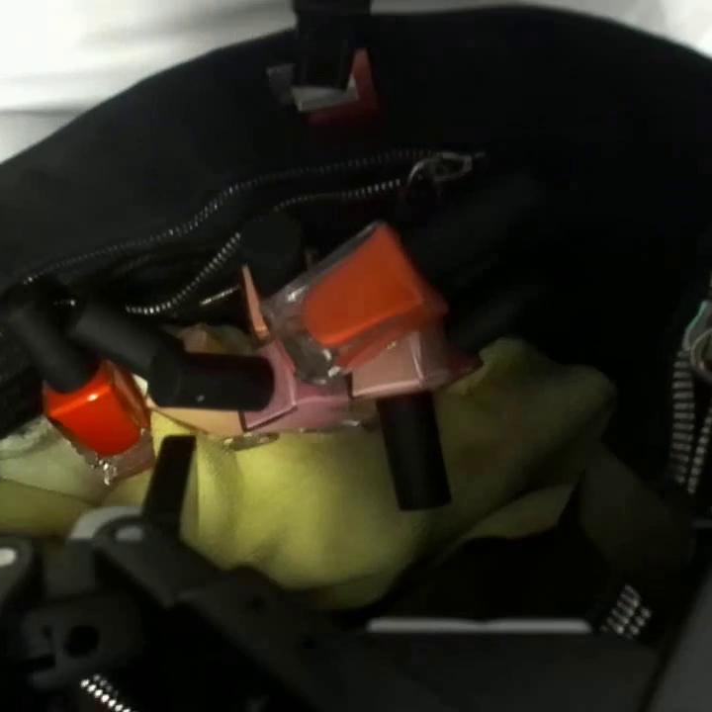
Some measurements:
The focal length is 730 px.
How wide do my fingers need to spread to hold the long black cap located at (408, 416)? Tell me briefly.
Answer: For the long black cap located at (408, 416), the width is 0.017 m.
